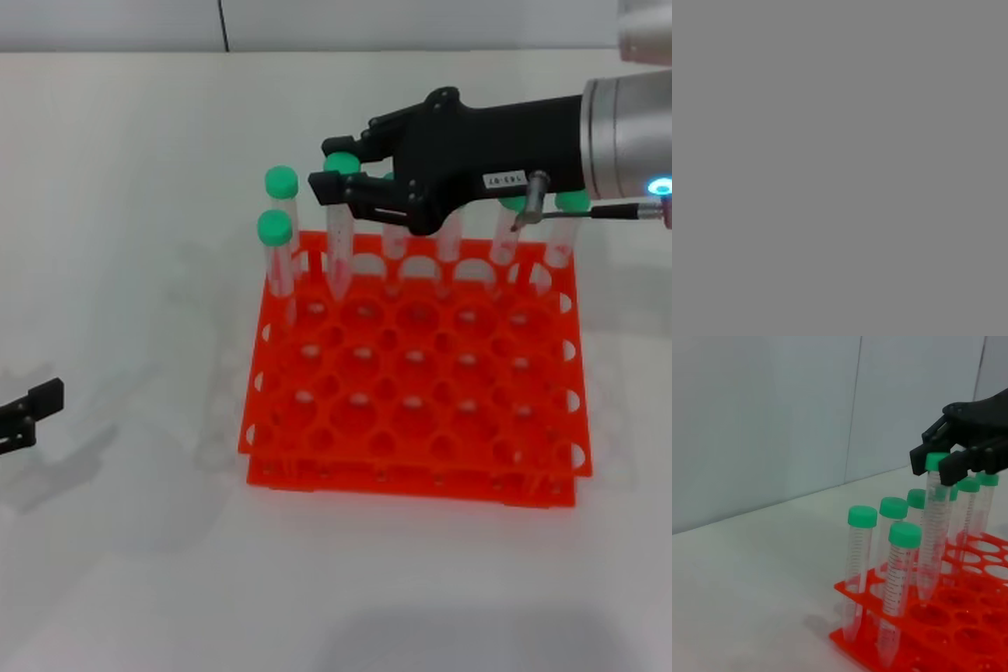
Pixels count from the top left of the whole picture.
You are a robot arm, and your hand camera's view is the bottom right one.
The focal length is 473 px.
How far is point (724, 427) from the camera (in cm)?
56.6
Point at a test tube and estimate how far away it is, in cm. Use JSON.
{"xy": [932, 533], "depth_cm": 34.7}
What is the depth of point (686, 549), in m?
0.525
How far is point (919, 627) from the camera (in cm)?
32.4
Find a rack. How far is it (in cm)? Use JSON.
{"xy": [970, 622], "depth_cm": 34.1}
